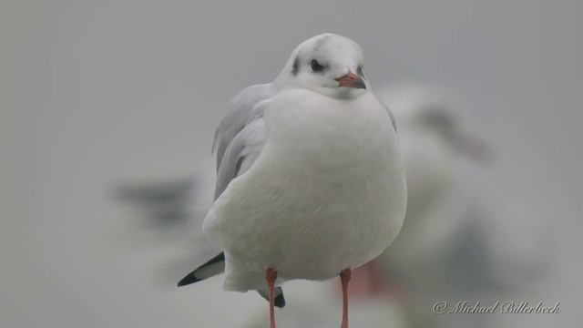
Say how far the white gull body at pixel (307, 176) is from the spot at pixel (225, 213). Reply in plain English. That's roughly 90mm.
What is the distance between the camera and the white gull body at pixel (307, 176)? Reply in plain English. About 1056mm from the camera.
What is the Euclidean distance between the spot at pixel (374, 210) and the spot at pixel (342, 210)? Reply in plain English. That's roughly 28mm.
